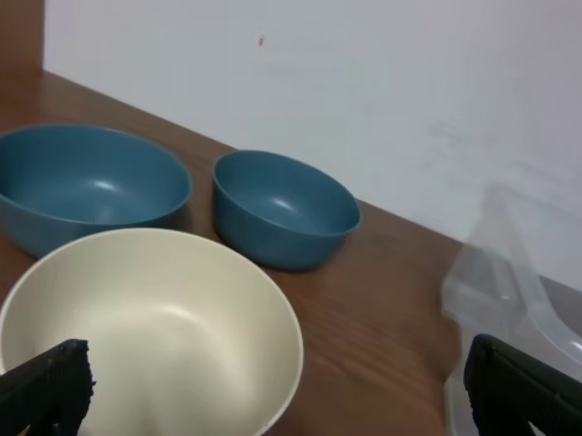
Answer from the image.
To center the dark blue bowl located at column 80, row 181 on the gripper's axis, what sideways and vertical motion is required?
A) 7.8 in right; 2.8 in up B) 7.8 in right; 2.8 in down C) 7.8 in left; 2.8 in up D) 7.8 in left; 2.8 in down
D) 7.8 in left; 2.8 in down
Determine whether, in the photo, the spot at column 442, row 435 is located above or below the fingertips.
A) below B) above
A) below
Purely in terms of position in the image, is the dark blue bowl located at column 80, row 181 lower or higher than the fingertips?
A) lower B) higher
B) higher
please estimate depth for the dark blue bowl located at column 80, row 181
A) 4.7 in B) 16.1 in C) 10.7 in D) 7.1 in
B) 16.1 in
